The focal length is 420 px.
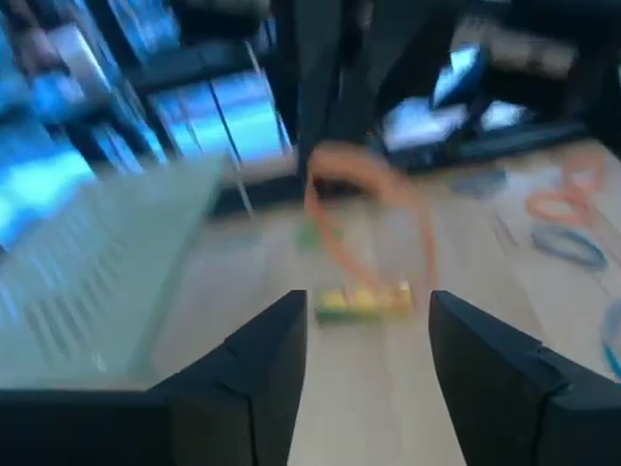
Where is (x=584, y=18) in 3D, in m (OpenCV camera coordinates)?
(0.101, -0.079, 0.149)

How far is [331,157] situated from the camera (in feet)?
0.466

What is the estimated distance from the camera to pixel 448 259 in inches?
18.24

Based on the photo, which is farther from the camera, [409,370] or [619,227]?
[619,227]

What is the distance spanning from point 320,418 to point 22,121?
6.360ft

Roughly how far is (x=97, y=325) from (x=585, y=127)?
0.632 metres

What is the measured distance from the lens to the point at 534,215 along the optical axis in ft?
1.568

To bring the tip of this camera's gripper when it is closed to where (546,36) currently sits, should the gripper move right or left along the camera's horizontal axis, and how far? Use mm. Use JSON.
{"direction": "right", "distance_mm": 77}

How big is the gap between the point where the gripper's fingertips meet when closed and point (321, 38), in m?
0.102

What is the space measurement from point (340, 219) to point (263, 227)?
11.5 cm

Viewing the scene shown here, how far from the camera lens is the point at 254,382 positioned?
0.061 m

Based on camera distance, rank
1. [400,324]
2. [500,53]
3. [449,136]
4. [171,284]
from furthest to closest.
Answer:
[449,136]
[400,324]
[171,284]
[500,53]

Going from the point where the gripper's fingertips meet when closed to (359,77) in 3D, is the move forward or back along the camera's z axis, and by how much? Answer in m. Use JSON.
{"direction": "forward", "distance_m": 0.040}

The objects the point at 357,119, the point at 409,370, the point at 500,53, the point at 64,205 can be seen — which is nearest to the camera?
the point at 357,119

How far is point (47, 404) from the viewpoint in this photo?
0.118 ft

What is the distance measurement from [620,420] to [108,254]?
41.8 cm

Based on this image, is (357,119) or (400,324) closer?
(357,119)

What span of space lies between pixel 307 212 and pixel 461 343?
52.6 cm

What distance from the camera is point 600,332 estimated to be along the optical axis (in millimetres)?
349

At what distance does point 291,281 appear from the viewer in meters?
0.503

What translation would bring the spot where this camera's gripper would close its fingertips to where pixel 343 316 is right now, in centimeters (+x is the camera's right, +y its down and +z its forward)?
(2.0, 6.6, 32.4)

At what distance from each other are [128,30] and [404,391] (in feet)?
3.043

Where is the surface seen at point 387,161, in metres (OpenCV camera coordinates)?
(0.114, -0.106, 0.615)

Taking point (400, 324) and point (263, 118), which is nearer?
point (400, 324)

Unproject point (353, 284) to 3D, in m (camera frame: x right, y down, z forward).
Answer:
(0.049, 0.058, 0.472)

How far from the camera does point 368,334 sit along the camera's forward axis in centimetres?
41.4

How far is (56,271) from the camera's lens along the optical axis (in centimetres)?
39.8
